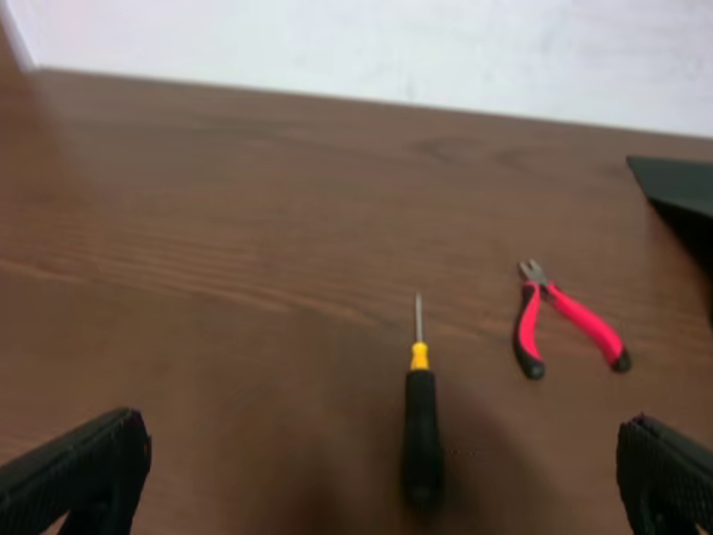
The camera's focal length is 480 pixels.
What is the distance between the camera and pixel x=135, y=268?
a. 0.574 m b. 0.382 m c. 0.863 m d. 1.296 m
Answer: b. 0.382 m
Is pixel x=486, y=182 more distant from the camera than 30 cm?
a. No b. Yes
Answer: b. Yes
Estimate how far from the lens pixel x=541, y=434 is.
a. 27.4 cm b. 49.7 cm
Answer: a. 27.4 cm
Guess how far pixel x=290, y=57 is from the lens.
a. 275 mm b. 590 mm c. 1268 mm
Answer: b. 590 mm
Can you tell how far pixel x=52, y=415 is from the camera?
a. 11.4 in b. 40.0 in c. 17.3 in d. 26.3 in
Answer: a. 11.4 in
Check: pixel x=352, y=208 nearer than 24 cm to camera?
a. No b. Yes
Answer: a. No
